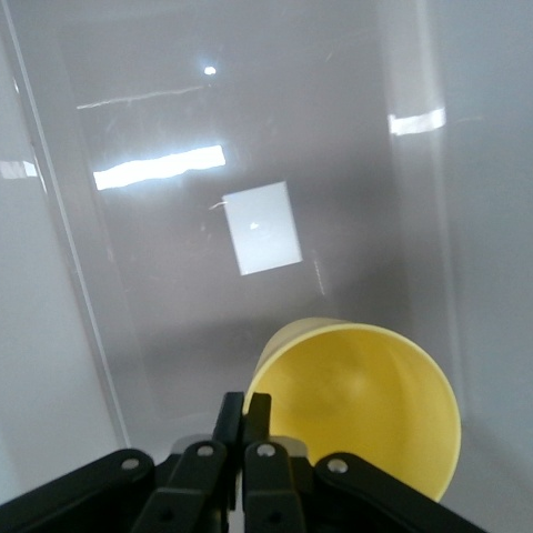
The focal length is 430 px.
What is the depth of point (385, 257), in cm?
24.9
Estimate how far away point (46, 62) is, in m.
0.22
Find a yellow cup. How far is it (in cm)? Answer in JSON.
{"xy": [356, 389], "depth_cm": 21.3}
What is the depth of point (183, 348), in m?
0.25
